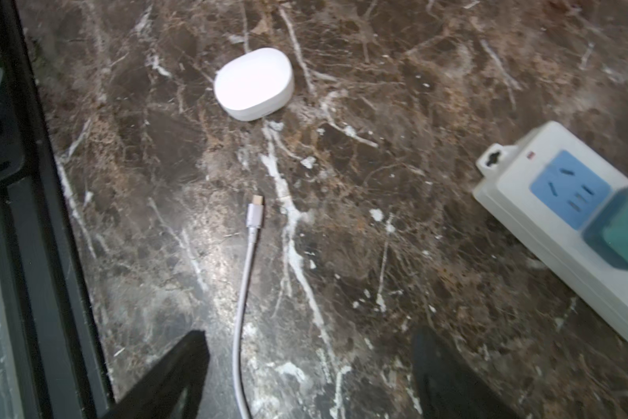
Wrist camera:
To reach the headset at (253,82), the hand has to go left.
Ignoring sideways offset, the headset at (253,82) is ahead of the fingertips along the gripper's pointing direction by 145 mm.
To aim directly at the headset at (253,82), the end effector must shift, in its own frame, up.
